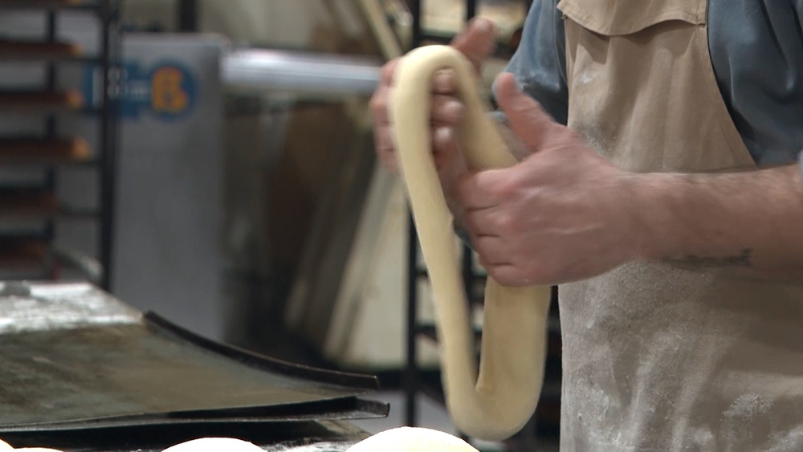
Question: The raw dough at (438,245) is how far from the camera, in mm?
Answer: about 1175 mm

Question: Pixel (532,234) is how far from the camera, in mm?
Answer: about 1069 mm

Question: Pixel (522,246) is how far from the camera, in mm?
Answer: about 1074 mm

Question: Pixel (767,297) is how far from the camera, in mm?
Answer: about 1163 mm

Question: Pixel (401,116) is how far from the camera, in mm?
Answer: about 1143 mm

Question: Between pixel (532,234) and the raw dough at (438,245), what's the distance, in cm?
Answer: about 12.3 cm

